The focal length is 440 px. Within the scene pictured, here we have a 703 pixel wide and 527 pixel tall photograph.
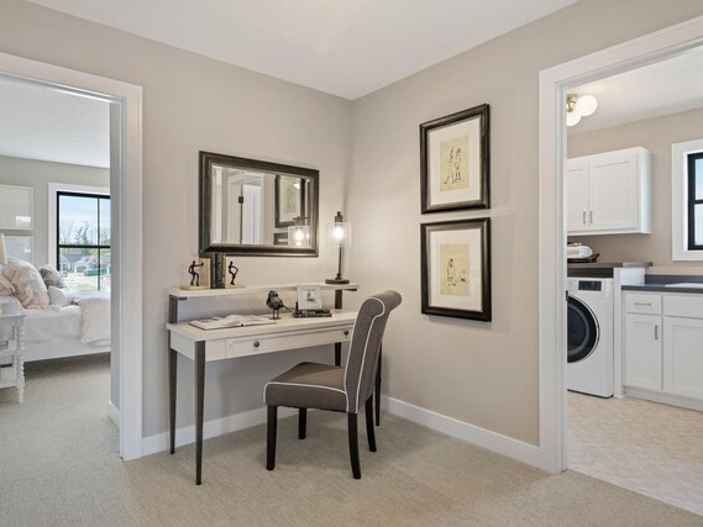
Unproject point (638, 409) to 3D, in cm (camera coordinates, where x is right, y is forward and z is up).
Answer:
(221, 335, -112)

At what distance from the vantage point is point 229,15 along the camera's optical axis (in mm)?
2344

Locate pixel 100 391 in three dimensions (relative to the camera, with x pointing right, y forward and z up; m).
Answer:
(-2.14, 3.79, -1.10)

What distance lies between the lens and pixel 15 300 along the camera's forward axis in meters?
4.35

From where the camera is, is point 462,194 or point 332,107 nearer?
point 462,194

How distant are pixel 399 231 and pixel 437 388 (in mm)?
1131

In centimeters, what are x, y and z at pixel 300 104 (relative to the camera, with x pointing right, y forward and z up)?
(-38, 329, 119)

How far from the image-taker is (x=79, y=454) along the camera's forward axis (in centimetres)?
257

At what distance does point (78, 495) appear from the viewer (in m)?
2.13

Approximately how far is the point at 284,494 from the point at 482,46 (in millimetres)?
2728

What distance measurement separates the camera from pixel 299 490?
85.6 inches

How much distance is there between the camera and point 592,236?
4.37 meters

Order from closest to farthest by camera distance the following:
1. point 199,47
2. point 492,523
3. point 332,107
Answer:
point 492,523 < point 199,47 < point 332,107

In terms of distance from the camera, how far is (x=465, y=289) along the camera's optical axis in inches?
108

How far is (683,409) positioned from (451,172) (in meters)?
2.62

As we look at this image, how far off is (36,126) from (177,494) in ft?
13.4

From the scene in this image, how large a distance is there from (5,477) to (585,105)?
4377 millimetres

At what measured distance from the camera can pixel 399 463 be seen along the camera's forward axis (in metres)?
2.45

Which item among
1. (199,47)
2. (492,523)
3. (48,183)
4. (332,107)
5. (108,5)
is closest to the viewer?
(492,523)

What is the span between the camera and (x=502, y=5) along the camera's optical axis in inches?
87.8

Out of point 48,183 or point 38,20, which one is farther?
point 48,183

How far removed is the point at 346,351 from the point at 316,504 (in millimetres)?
1558
